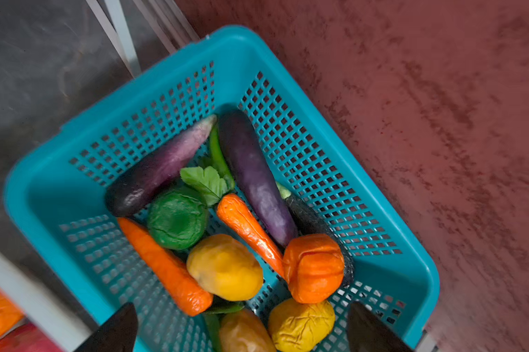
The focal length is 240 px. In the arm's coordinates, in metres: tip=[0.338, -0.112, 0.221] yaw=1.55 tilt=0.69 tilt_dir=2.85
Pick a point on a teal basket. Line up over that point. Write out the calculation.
Teal basket: at (227, 69)
Spot straight below the gripper: (204, 267)
Gap right in the picture ~ 0.020 m
Gap up in the picture ~ 0.200 m
Picture right, in the arm's axes = (cos(yaw), sin(yaw)) = (cos(1.55), sin(1.55)) = (0.021, 1.000)
Picture up, in the arm's axes = (-sin(yaw), cos(yaw)) = (-1.000, 0.021)
Move = gap right * picture right + gap up * picture up = 0.020 * (0.021, 1.000) + 0.200 * (-1.000, 0.021) = (-0.200, 0.024) m
Goal = tip + move = (0.338, -0.112) + (-0.200, 0.024) = (0.138, -0.088) m
Distance to move = sqrt((-0.200)**2 + 0.024**2) = 0.201 m
Lined up before the move (within 0.02 m)? 0.201 >= 0.02, so no
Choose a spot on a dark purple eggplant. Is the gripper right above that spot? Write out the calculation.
Dark purple eggplant: at (312, 224)
Spot straight below the gripper: (204, 267)
Gap right in the picture ~ 0.142 m
Gap up in the picture ~ 0.041 m
Picture right, in the arm's axes = (cos(yaw), sin(yaw)) = (cos(1.55), sin(1.55)) = (0.021, 1.000)
Picture up, in the arm's axes = (-sin(yaw), cos(yaw)) = (-1.000, 0.021)
Move = gap right * picture right + gap up * picture up = 0.142 * (0.021, 1.000) + 0.041 * (-1.000, 0.021) = (-0.038, 0.143) m
Goal = tip + move = (0.338, -0.112) + (-0.038, 0.143) = (0.300, 0.031) m
Distance to move = sqrt((-0.038)**2 + 0.143**2) = 0.148 m
Lined up (within 0.02 m)? 0.148 >= 0.02, so no
